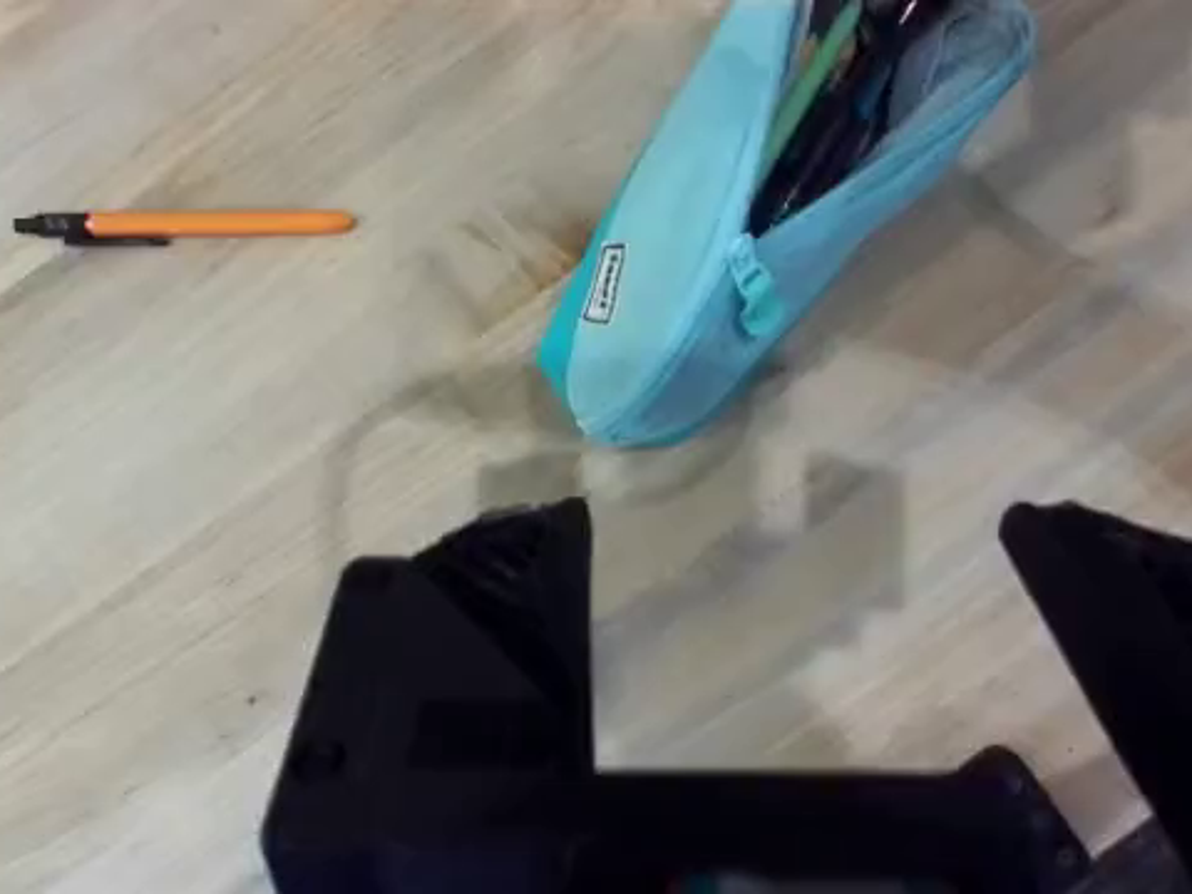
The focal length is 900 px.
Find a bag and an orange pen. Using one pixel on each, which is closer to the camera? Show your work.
Bag: at (676, 324), depth ≈ 32.0 cm
Orange pen: at (192, 224), depth ≈ 39.5 cm
Depths: 32.0 < 39.5
Answer: bag
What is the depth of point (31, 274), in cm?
40.1
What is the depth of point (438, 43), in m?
0.404
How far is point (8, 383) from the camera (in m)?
0.401
